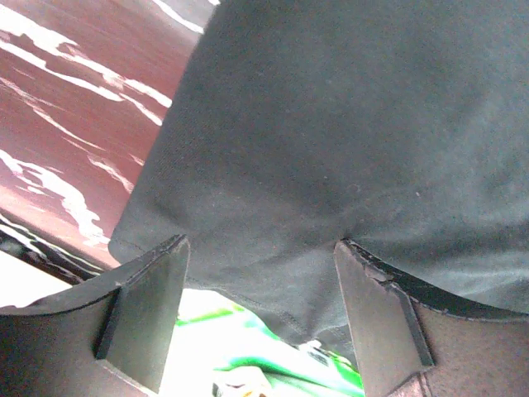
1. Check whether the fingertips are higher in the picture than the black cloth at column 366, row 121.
No
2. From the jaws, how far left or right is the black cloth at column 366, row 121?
Right 1.4 inches
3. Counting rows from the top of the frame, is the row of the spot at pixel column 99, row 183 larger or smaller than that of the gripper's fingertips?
Smaller
